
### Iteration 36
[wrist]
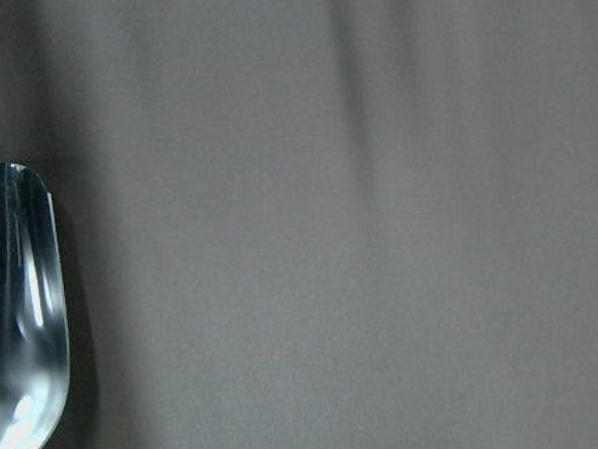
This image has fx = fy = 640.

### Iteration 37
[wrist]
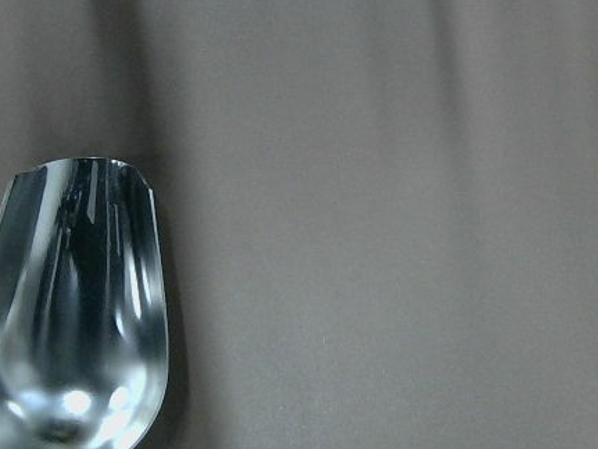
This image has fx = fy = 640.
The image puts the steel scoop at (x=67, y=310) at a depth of 29.9 centimeters.
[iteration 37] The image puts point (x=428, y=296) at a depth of 32.9 centimeters.
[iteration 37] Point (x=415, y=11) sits 31.4 centimeters from the camera.
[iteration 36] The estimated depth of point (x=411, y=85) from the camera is 32.5 centimeters.
